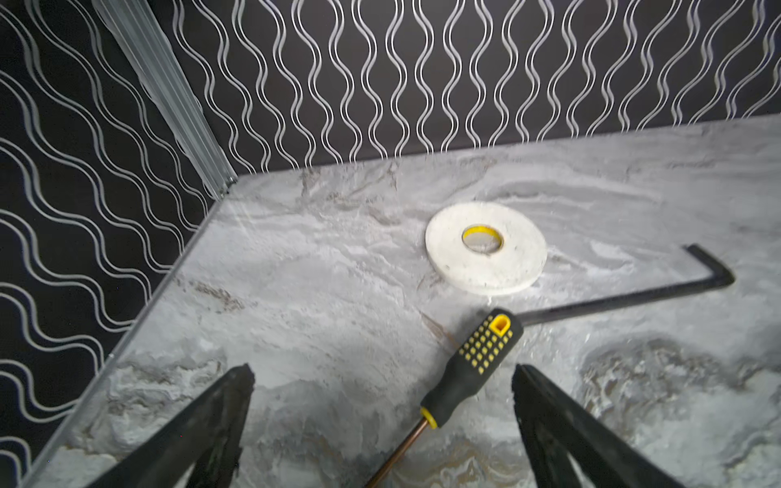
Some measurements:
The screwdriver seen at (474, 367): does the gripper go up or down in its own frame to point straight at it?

down

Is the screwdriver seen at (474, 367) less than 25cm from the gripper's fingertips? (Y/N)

Y

